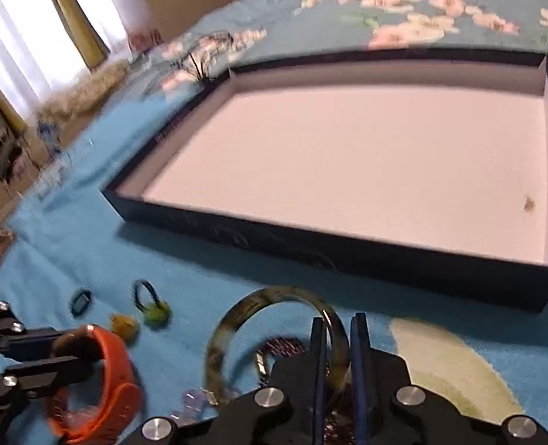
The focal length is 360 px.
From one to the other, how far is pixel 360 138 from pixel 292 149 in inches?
1.91

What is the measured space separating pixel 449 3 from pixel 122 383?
2.577 feet

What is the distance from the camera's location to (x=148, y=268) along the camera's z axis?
22.8cm

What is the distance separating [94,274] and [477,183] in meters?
0.27

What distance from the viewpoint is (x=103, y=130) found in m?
0.48

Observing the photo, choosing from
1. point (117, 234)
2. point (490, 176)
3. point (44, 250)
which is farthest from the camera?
point (44, 250)

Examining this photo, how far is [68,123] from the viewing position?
1904 mm

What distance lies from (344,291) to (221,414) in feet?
0.32

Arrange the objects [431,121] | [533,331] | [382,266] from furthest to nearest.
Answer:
[431,121], [382,266], [533,331]

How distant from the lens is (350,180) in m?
0.21

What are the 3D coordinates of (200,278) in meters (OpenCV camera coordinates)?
(-0.043, 0.031, 0.202)

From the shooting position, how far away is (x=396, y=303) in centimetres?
14.4

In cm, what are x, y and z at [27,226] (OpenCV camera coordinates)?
(-32.1, 0.0, 38.7)

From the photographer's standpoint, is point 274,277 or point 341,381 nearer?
point 341,381

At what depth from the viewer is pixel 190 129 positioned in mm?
327

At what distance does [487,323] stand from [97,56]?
277.6 cm

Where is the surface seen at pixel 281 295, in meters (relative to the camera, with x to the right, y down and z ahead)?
(0.003, 0.029, 0.144)

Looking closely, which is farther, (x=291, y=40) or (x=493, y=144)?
(x=291, y=40)

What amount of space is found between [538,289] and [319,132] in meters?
0.18

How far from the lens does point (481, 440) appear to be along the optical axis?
5.9 centimetres

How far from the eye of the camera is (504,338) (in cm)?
11.2

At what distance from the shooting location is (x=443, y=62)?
0.23 m

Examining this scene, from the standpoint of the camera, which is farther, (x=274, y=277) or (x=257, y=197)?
(x=257, y=197)
